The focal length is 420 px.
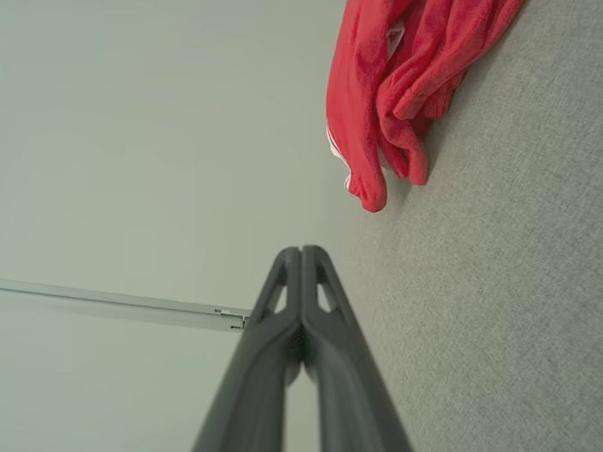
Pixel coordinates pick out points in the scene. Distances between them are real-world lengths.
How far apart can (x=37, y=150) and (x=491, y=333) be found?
2.436 ft

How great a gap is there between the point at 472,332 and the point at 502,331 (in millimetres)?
22

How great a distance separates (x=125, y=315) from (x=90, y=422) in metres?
0.361

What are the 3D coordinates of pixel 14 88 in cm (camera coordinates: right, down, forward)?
(-44.8, -21.5, 63.3)

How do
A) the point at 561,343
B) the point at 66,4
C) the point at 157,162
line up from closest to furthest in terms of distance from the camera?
the point at 561,343
the point at 66,4
the point at 157,162

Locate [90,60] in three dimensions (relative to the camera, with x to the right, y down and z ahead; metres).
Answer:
(-0.320, -0.253, 0.625)

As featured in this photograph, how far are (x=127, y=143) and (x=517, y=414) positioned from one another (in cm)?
68.1

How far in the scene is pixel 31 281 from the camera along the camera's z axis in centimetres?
81.7

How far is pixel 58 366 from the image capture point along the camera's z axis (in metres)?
0.929

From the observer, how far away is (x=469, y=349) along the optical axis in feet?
0.709

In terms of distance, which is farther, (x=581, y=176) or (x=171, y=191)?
(x=171, y=191)

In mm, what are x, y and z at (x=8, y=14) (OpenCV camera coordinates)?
(-423, -307, 582)

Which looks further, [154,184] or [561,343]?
[154,184]

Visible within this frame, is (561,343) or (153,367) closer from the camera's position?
(561,343)

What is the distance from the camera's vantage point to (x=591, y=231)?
15.9 centimetres

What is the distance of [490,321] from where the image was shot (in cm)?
20.4

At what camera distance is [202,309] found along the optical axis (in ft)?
2.953

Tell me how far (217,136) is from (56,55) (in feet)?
0.877

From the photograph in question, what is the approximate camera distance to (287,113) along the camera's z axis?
70.3 cm

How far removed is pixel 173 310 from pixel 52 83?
1.618 ft

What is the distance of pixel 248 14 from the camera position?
0.616 m

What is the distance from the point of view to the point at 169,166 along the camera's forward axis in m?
0.728

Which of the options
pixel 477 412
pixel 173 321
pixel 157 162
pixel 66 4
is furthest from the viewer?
pixel 173 321
